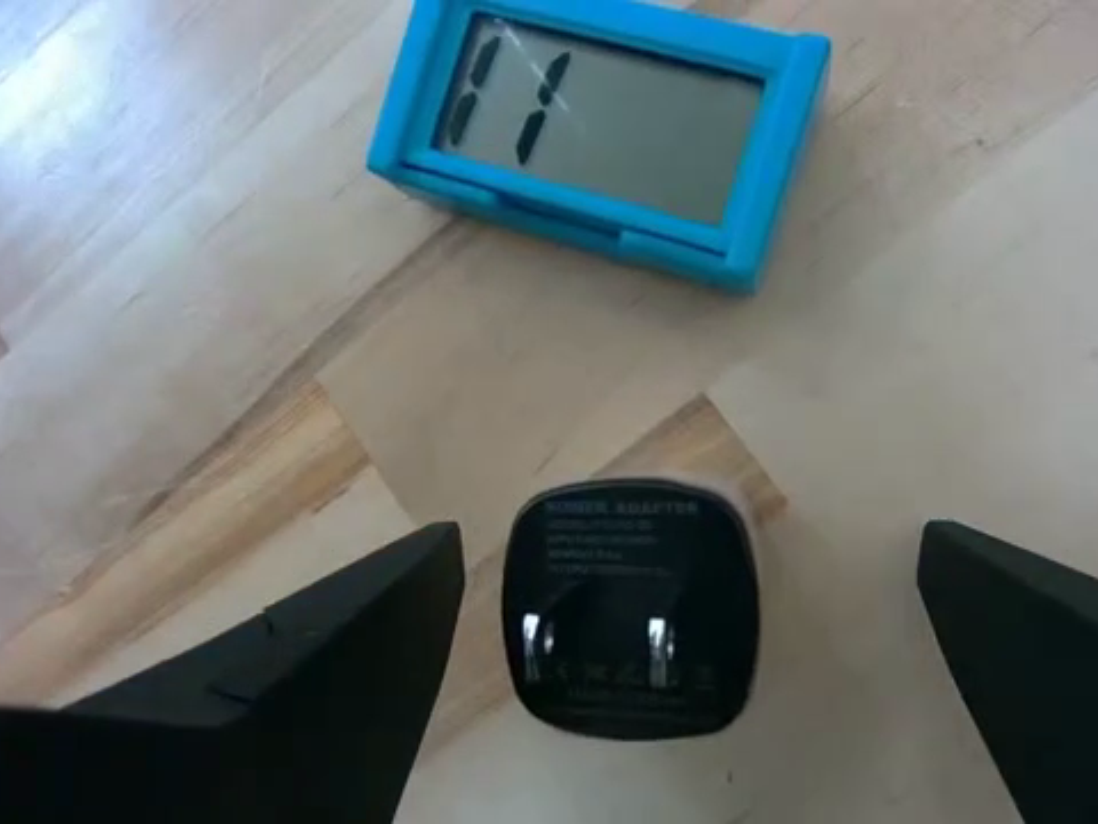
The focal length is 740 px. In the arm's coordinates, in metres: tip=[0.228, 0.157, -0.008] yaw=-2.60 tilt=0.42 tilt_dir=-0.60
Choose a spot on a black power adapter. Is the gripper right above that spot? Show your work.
Black power adapter: at (634, 605)
Going straight down, the gripper lands at: (697, 548)
Gap right in the image ≈ -0.005 m
Gap up in the image ≈ -0.002 m
Image right, in the arm's axes = (cos(yaw), sin(yaw)) = (cos(-2.60), sin(-2.60)) = (-0.857, -0.516)
Image up, in the arm's axes = (-sin(yaw), cos(yaw)) = (0.516, -0.857)
Move = gap right × image right + gap up × image up = -0.005 × (-0.857, -0.516) + (-0.002) × (0.516, -0.857) = (0.003, 0.004) m
Goal = tip + move = (0.228, 0.157) + (0.003, 0.004) = (0.231, 0.161) m
Length of the move = √(0.003² + 0.004²) = 0.005 m
Lined up (within 0.02 m)? 0.005 < 0.02, so yes
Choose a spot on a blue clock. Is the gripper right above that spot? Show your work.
Blue clock: at (602, 115)
Going straight down, the gripper lands at: (697, 548)
Gap right in the image ≈ -0.013 m
Gap up in the image ≈ 0.062 m
Image right, in the arm's axes = (cos(yaw), sin(yaw)) = (cos(-2.60), sin(-2.60)) = (-0.857, -0.516)
Image up, in the arm's axes = (-sin(yaw), cos(yaw)) = (0.516, -0.857)
Move = gap right × image right + gap up × image up = -0.013 × (-0.857, -0.516) + 0.062 × (0.516, -0.857) = (0.043, -0.046) m
Goal = tip + move = (0.228, 0.157) + (0.043, -0.046) = (0.271, 0.111) m
Length of the move = √(0.043² + (-0.046)²) = 0.063 m
Lined up (within 0.02 m)? 0.063 ≥ 0.02, so no
